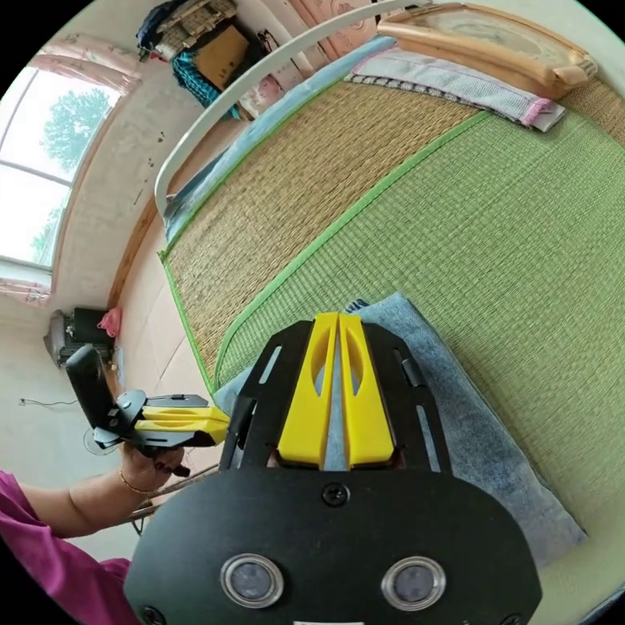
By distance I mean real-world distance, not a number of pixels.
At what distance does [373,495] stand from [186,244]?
54.9 cm

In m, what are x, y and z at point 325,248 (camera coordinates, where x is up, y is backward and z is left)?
(0.085, -0.289, -0.016)

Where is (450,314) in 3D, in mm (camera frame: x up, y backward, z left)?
(-1, -206, -144)

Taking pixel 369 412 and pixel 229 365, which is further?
pixel 229 365

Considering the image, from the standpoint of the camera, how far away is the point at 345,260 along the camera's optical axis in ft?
0.90

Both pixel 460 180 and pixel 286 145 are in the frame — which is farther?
pixel 286 145

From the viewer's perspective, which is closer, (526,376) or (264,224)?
(526,376)

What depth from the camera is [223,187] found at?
43.0 cm

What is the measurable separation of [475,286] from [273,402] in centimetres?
23.0

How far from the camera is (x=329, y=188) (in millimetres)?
301

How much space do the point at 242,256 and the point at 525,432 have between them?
46.4 cm

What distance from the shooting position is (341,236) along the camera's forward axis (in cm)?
28.0

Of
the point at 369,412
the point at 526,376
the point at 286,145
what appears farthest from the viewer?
the point at 286,145

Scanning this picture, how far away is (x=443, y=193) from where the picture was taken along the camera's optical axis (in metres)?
0.22

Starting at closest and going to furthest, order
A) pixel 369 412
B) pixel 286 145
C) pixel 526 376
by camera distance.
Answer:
pixel 369 412 < pixel 526 376 < pixel 286 145

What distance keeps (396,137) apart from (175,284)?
51.0 centimetres

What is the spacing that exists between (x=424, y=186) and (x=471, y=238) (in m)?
0.09

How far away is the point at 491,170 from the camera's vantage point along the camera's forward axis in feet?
0.62

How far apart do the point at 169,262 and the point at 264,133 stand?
364 mm

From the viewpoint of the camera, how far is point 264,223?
352 millimetres

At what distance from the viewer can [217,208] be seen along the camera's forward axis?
0.42 m

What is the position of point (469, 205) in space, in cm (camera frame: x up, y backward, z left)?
(12.9, -20.4, -18.0)

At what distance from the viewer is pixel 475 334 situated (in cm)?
19.1
